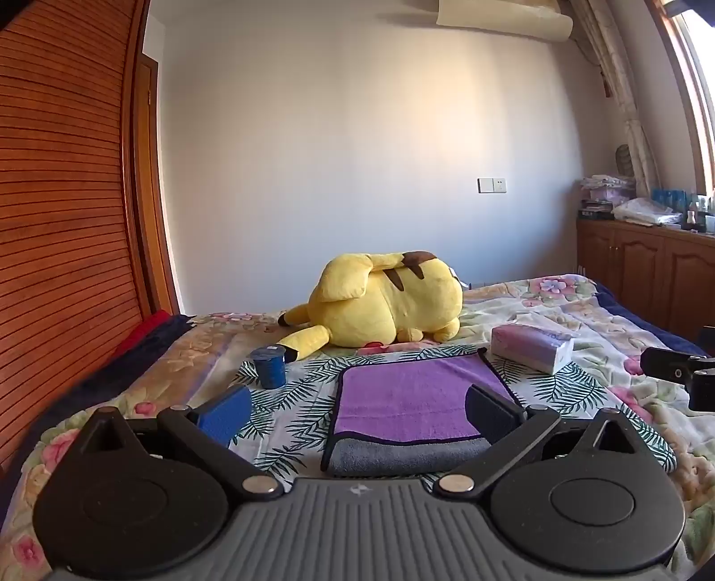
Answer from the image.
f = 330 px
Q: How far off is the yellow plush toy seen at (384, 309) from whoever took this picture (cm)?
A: around 78.8 centimeters
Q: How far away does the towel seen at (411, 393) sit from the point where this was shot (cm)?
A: around 53.0 centimeters
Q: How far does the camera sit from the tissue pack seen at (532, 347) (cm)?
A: around 55.7 centimeters
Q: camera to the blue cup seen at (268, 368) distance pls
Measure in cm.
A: around 58.2 centimeters
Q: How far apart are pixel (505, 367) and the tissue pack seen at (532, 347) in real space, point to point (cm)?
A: around 6.4 centimeters
